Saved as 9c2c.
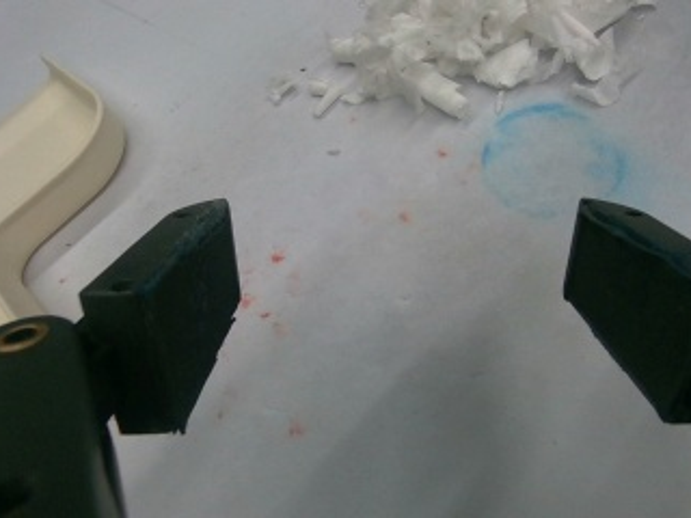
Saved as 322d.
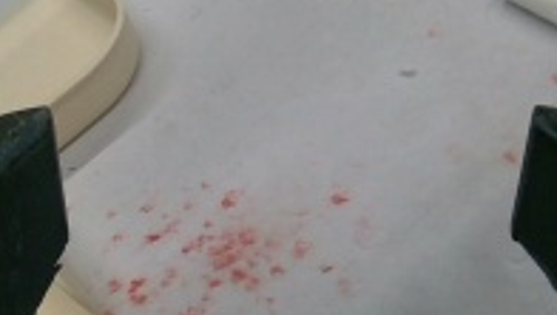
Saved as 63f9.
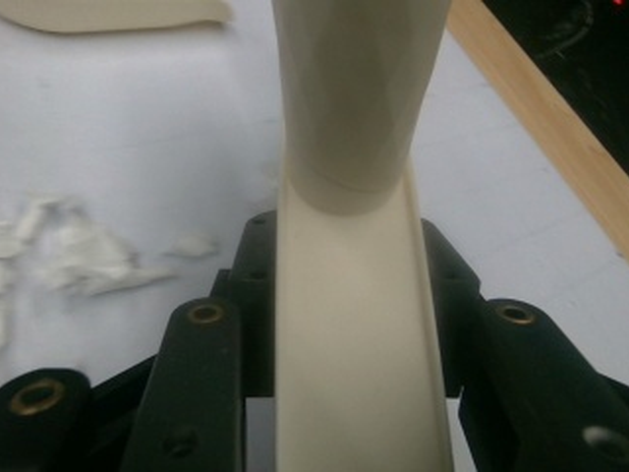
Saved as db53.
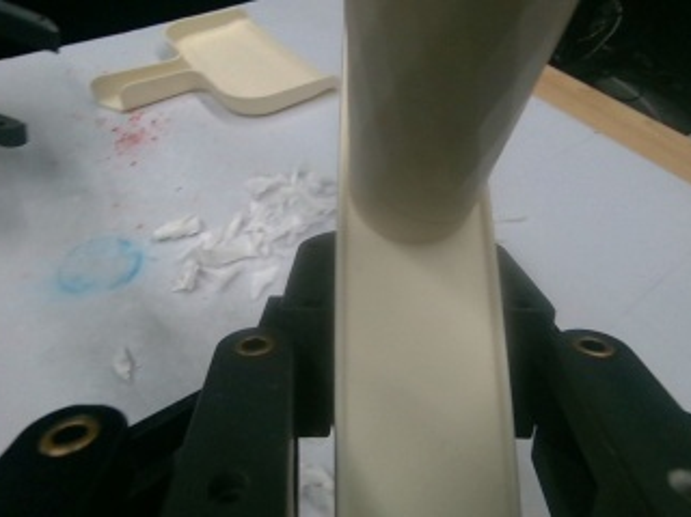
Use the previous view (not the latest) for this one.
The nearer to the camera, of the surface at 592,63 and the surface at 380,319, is the surface at 380,319.
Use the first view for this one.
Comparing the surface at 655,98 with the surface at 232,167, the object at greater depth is the surface at 232,167.
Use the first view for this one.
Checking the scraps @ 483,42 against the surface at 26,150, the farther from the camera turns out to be the surface at 26,150.
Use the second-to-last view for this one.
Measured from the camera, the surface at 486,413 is 2.5 in away.
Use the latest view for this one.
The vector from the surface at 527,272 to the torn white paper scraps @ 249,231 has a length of 7.1 in.
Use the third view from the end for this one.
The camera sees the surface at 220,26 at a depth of 9.1 in.
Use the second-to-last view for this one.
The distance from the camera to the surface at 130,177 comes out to 6.0 in.
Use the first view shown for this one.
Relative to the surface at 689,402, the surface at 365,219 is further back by 3.5 in.
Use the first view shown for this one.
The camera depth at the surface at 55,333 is 2.9 in.
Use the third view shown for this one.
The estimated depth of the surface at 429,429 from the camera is 2.6 in.
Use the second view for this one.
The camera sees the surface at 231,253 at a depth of 6.6 in.
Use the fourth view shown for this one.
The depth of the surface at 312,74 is 17.2 in.
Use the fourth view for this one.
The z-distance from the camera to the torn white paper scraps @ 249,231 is 12.2 in.
